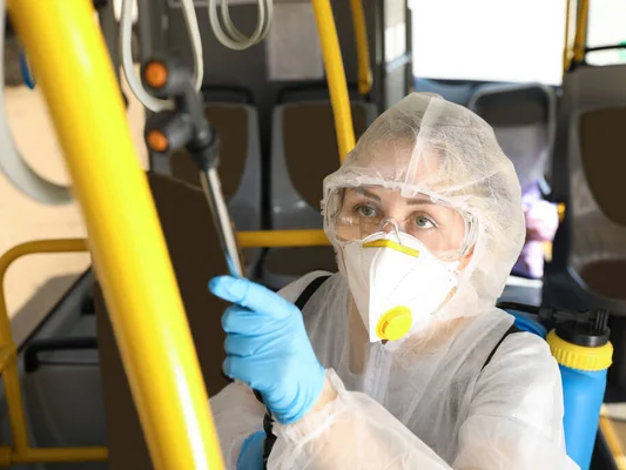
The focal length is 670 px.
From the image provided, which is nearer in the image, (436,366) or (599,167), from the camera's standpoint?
(436,366)

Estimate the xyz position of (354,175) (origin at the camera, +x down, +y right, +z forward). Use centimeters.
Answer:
(-10, 7, 109)

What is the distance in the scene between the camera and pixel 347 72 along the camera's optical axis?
3502mm

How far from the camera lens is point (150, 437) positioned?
0.51 meters

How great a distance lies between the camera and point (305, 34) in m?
3.44

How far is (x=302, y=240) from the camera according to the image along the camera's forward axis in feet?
5.13

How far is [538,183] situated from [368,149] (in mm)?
2732

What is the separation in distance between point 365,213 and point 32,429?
1.33 m

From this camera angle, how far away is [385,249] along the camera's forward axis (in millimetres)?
982

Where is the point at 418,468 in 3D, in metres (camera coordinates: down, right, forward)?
(0.27, 0.12, 0.77)

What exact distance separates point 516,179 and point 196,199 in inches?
24.1

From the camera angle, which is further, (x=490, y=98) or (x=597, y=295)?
(x=490, y=98)

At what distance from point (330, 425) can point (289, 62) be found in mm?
3017

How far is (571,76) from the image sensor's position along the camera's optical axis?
281cm

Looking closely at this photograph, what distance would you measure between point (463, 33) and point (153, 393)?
14.7 feet

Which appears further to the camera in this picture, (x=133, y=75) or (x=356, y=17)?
(x=356, y=17)

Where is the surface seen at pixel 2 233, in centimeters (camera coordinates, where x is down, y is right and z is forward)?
(-1, -203, 434)

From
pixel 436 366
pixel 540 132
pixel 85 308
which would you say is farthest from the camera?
pixel 540 132

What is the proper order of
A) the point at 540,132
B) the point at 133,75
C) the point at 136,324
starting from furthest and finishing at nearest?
the point at 540,132
the point at 133,75
the point at 136,324

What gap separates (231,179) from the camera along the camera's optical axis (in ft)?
10.9

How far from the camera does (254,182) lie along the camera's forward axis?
10.9 feet

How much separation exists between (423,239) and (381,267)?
0.11 meters

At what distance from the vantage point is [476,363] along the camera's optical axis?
104cm
